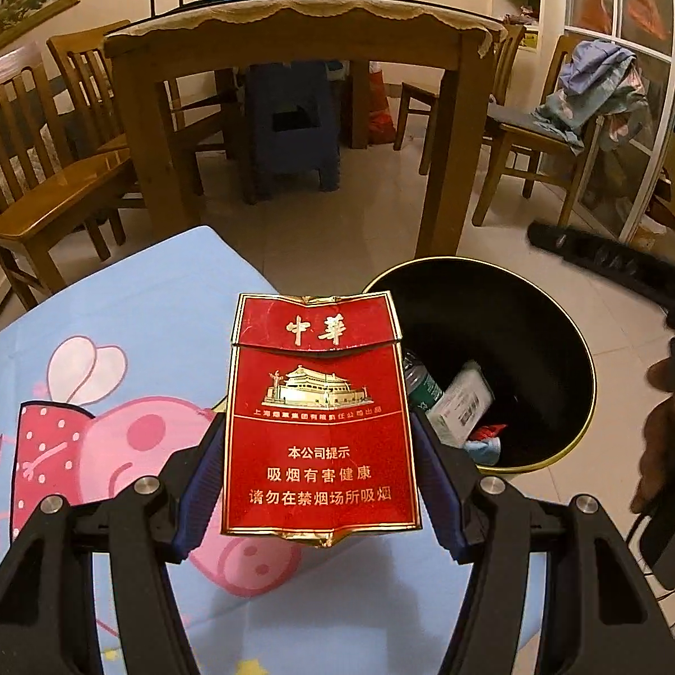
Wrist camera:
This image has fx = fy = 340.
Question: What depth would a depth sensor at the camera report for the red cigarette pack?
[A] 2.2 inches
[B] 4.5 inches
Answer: B

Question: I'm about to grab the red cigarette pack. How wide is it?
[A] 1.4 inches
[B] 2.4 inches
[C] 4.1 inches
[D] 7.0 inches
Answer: B

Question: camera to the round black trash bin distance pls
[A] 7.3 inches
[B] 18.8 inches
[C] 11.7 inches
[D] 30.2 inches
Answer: C

